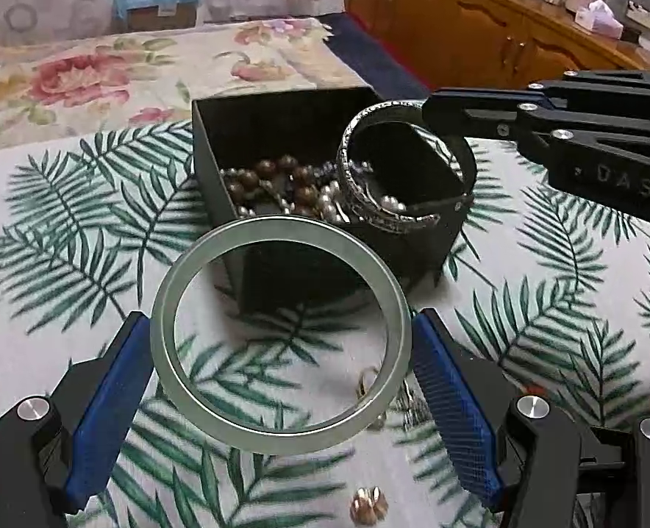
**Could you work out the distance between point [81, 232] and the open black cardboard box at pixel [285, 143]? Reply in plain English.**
The direct distance between point [81, 232] and the open black cardboard box at pixel [285, 143] works out to 149mm.

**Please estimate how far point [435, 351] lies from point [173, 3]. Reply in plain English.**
A string stretched from point [435, 351] to point [173, 3] would measure 1926mm.

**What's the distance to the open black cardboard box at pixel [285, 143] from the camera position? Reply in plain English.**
Along the camera's viewing axis, the open black cardboard box at pixel [285, 143] is 302mm out.

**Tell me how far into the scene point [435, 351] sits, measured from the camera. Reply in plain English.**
Point [435, 351] sits 104mm from the camera.

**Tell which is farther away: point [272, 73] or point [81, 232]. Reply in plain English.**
From the camera's viewpoint, the farther of point [272, 73] and point [81, 232] is point [272, 73].

